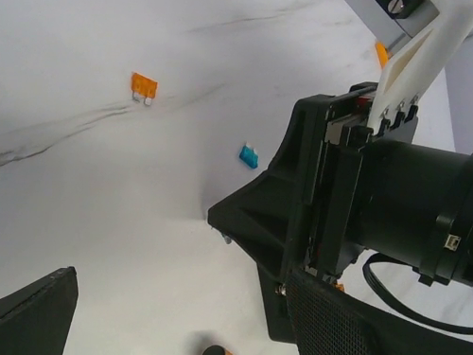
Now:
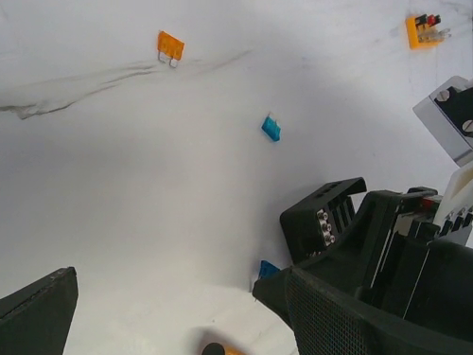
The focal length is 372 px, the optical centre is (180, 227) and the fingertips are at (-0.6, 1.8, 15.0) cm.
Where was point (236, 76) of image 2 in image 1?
[210, 109]
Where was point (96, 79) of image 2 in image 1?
[73, 122]
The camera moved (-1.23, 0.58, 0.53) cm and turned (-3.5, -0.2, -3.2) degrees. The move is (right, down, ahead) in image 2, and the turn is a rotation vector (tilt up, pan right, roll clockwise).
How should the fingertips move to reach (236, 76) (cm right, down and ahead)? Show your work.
Same point in image 1: (210, 109)
Lens distortion: small
Corrected for the turn = (210, 109) rotated by (3.5, 0.2, 3.2) degrees = (219, 85)
Shift in x = 219 - 236 = -17 px
Pixels from centre = 219 - 180 = 39 px
Depth = (focal length * move right - pixels from centre * move ahead) / shift = (372 * (-1.23) - 39 * 0.53) / (-17) = (-457.56 - 20.67) / (-17) = -478.23 / (-17) = 28.1 cm
Right of the camera: about 4.2 cm
Down from the camera: about -11.6 cm
Offset = (right, down, depth) - fingertips = (4.2, -11.6, 28.1) - (-0.6, 1.8, 15.0) = (4.8, -13.4, 13.1) cm
Between the fingers? no
